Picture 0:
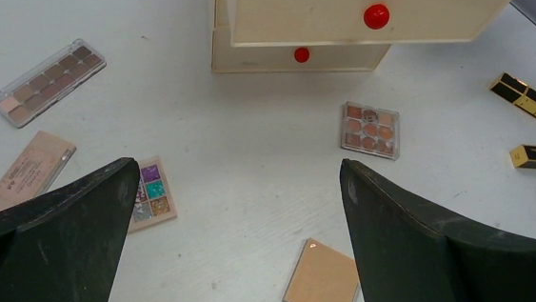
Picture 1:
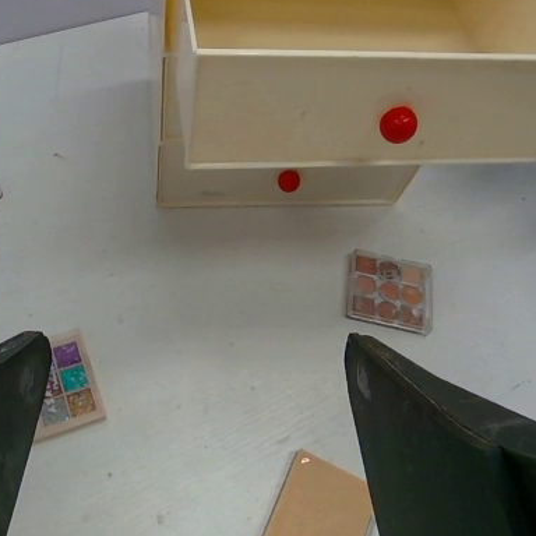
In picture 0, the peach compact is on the right.
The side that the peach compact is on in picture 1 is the right.
